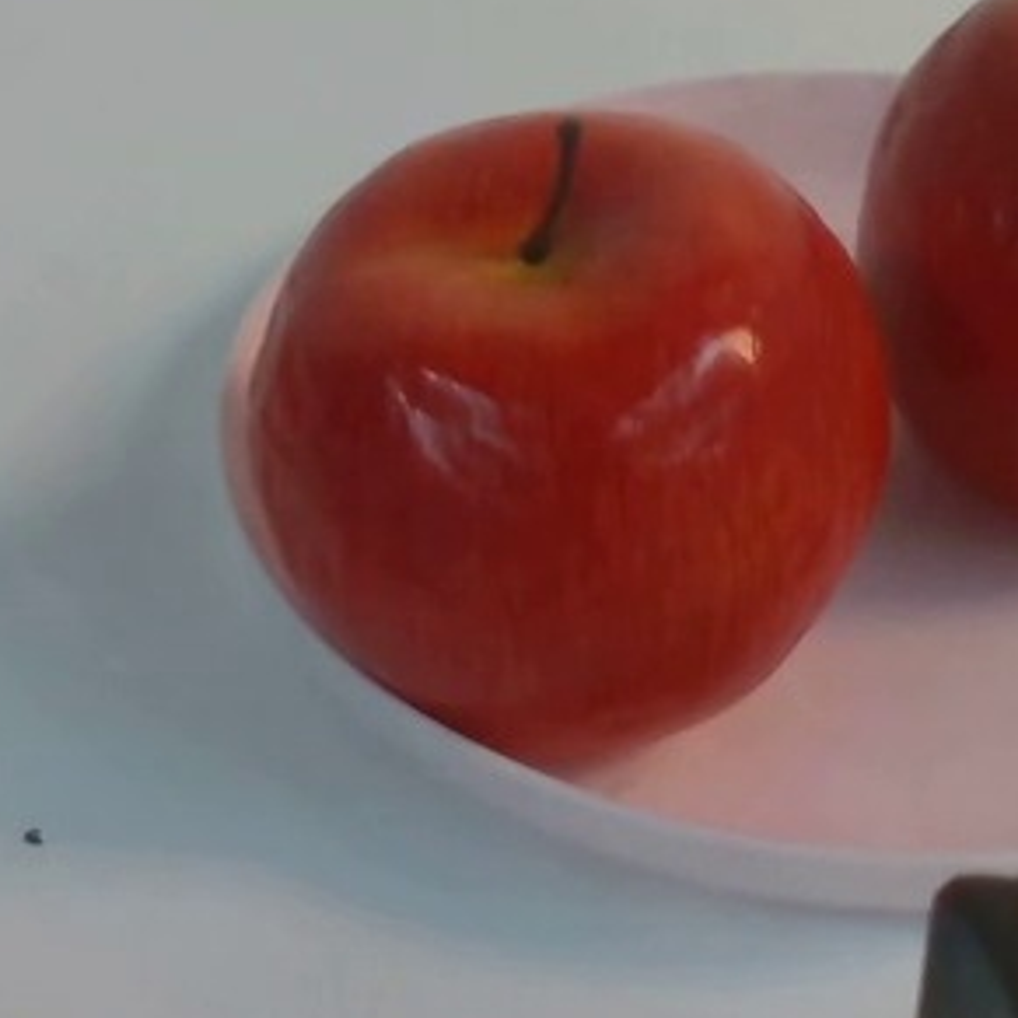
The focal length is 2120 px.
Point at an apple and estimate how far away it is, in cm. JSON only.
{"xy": [568, 400], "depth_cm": 23.7}
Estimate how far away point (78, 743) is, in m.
0.30
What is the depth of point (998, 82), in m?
0.27
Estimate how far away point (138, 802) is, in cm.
29.2
